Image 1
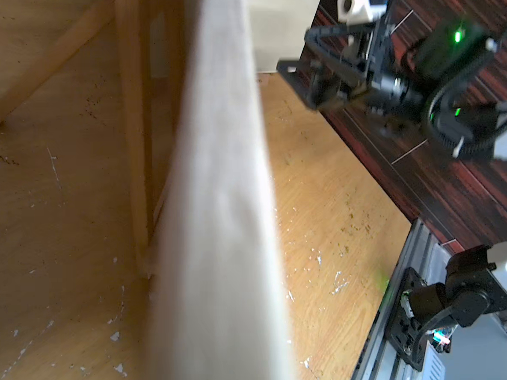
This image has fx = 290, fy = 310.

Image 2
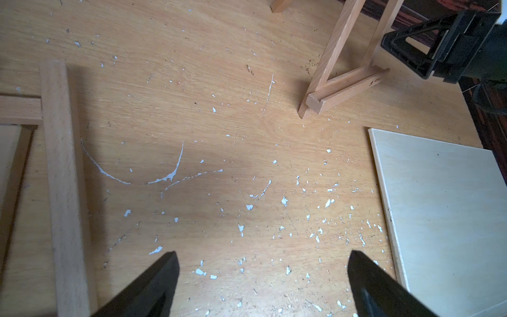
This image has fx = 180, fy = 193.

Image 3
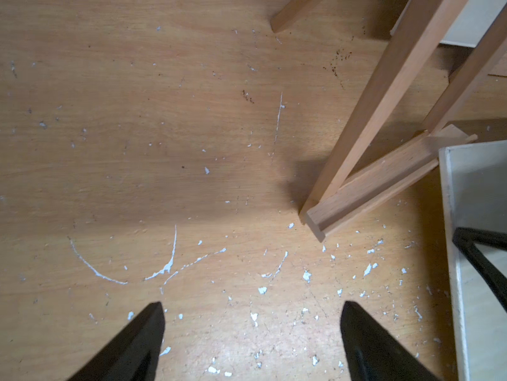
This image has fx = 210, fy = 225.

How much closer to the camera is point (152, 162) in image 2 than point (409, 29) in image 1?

0.477 metres

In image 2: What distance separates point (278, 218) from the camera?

0.233 metres

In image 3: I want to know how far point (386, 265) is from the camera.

0.250 metres

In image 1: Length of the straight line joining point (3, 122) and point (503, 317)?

0.983 metres

